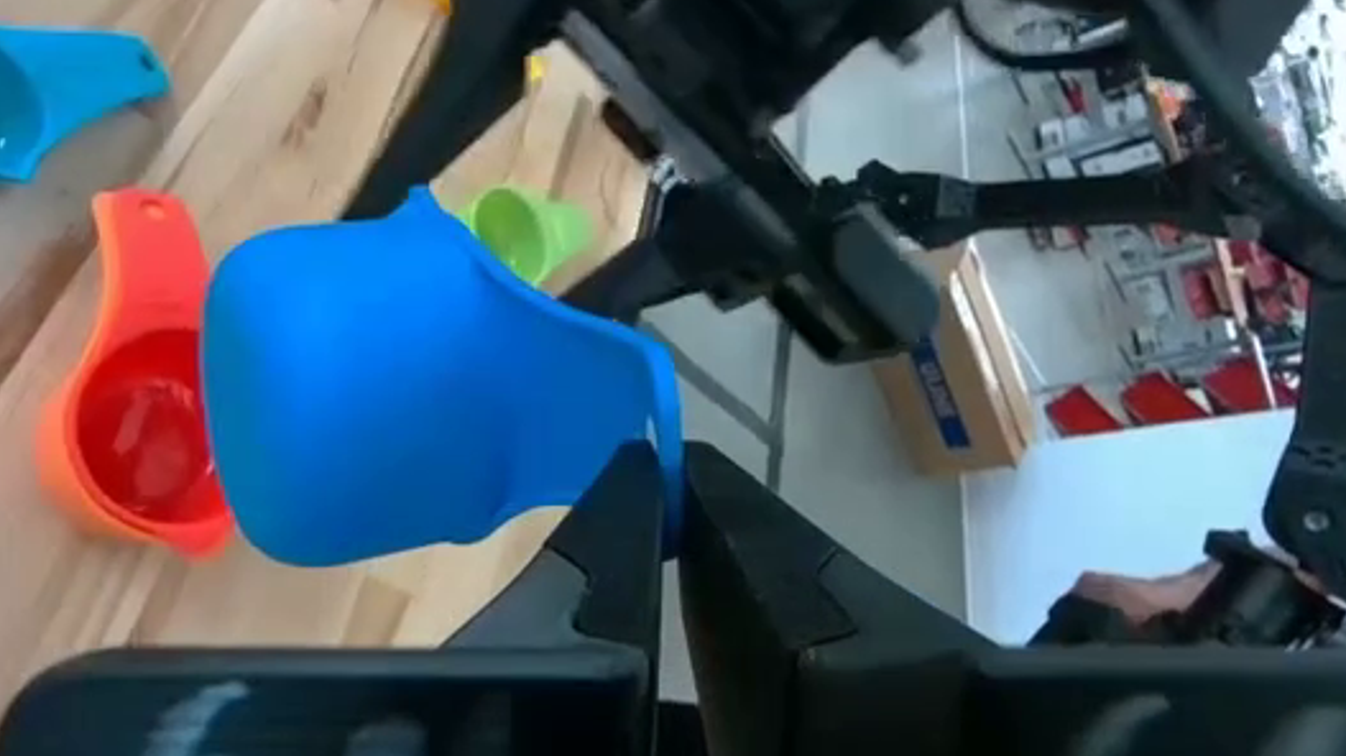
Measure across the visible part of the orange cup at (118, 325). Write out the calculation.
Real size: about 13.8 cm
Edges: (106, 191), (138, 540)
Size in the image = sqrt((138 - 106)^2 + (540 - 191)^2) = 350 px
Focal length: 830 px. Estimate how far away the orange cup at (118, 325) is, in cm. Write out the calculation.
Distance from the camera = focal length * real size / size in the image = 830 * 13.8 / 350 = 32.7 cm
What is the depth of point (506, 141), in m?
0.576
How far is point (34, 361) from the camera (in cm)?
33.1
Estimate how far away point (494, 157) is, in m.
0.564
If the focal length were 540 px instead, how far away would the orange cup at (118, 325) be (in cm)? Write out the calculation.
Distance from the camera = focal length * real size / size in the image = 540 * 13.8 / 350 = 21.3 cm
